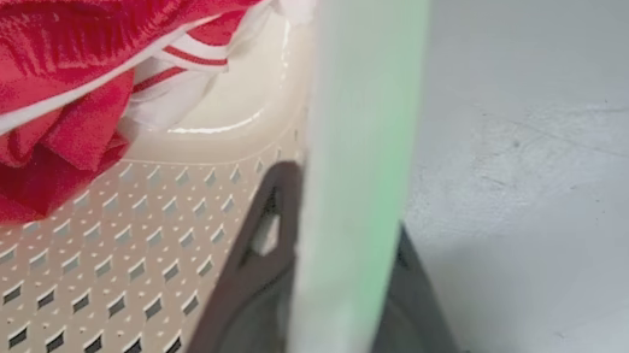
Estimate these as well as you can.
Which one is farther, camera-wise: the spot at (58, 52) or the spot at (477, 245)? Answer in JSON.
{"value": "spot at (477, 245)"}
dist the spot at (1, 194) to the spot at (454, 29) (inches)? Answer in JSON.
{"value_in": 9.5}
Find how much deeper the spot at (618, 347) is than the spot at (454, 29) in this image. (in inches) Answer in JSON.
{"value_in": 3.9}
